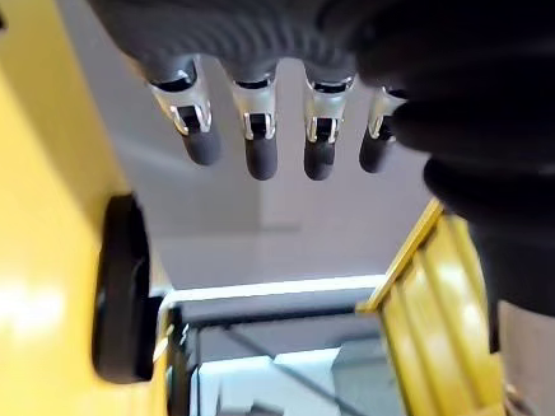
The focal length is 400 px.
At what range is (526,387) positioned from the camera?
9.7 centimetres

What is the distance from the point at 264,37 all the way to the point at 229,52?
1.2 centimetres

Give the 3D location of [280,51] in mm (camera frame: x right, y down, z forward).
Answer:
(1, -35, 96)

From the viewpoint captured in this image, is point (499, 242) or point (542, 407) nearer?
point (499, 242)

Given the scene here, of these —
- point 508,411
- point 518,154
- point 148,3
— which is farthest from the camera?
point 508,411

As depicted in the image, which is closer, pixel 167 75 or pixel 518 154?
pixel 518 154

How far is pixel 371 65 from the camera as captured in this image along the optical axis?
0.233 feet

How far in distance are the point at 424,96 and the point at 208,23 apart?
1.97 inches

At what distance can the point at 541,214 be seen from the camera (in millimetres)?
61

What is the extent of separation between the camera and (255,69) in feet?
0.369

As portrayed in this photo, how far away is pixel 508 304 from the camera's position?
82 mm

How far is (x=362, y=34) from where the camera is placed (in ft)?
0.226

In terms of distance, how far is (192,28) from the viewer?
9.3cm

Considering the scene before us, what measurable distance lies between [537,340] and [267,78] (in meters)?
0.116

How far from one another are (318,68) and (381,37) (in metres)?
0.050

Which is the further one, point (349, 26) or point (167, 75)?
point (167, 75)

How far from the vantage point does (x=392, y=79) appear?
0.069 meters

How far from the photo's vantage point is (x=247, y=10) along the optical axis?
0.274ft

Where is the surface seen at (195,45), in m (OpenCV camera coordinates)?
(-0.019, -0.037, 0.099)

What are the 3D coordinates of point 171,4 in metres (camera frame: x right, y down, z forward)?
(-0.021, -0.040, 0.086)

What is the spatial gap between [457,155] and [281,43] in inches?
1.83

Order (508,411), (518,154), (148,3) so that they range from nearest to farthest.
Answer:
(518,154)
(148,3)
(508,411)

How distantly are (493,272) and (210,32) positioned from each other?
3.17 inches
